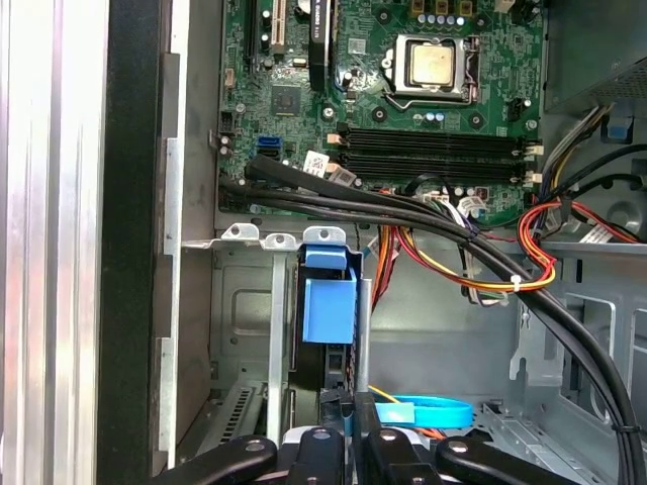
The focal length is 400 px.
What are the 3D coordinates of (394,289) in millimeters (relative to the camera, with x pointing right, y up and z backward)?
(57, -34, -323)

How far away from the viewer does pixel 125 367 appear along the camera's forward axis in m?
0.145

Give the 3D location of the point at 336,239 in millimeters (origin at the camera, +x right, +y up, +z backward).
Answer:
(5, 3, -162)

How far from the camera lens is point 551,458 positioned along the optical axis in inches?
9.71

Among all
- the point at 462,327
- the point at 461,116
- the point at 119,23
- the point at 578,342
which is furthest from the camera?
the point at 462,327

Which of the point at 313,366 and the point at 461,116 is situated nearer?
the point at 313,366

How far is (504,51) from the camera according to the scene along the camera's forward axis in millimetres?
307

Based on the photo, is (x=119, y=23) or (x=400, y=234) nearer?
(x=119, y=23)

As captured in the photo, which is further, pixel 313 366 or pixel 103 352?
pixel 313 366

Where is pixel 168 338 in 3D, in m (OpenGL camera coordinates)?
(-0.060, -0.035, -0.154)

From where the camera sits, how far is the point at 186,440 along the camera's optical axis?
0.229m

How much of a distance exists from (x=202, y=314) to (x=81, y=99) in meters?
0.197

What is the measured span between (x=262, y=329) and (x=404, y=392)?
12.6cm

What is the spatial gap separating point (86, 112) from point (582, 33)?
0.371m

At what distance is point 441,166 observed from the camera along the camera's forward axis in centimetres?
29.9

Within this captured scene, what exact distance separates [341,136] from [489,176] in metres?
0.116

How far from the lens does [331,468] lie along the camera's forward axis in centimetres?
9.1

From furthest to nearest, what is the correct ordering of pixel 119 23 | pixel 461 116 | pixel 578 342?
1. pixel 461 116
2. pixel 578 342
3. pixel 119 23

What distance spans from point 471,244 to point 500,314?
0.373ft

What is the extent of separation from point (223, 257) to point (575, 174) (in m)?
0.274

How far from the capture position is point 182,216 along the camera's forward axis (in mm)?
153

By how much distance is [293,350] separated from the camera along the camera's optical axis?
166 millimetres

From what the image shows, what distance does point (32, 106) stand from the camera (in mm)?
311
